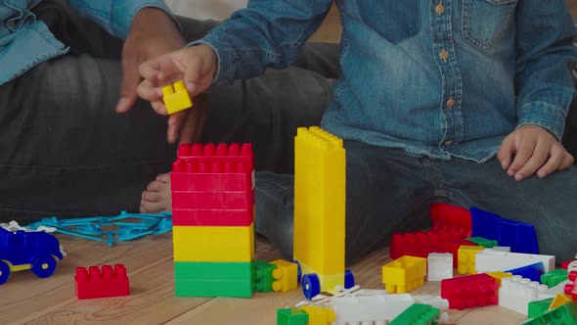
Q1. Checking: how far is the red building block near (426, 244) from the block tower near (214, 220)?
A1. ~0.32 metres

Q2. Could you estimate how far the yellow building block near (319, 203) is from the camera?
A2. ~1.48 metres

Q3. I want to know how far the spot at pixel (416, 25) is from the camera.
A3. ~1.74 metres

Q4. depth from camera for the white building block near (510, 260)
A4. ~1.57 metres

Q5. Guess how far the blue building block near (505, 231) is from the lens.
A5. ~1.66 metres

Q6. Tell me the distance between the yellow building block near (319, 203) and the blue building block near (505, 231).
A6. ~0.31 metres

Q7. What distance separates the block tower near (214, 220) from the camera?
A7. ~1.48 metres

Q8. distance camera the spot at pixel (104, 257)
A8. ~1.68 metres

